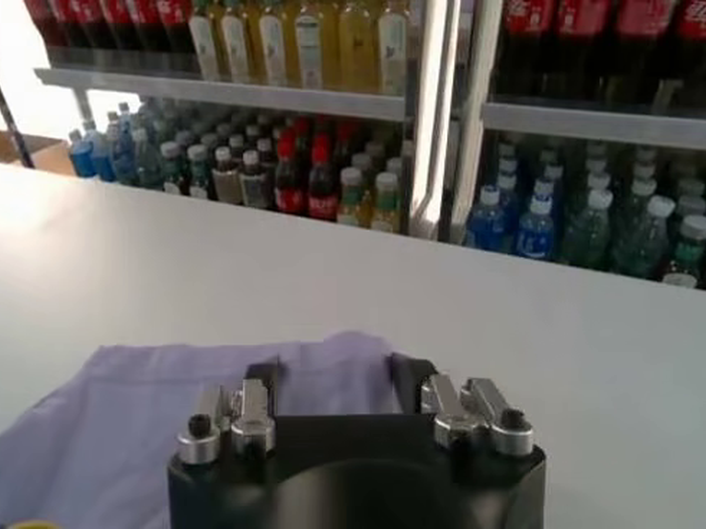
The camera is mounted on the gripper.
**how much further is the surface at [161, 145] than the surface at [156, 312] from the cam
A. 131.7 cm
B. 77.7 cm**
B

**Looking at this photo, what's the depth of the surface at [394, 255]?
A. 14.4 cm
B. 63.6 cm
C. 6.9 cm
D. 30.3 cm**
D

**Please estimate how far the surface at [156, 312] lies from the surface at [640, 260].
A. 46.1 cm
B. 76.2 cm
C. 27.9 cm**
B

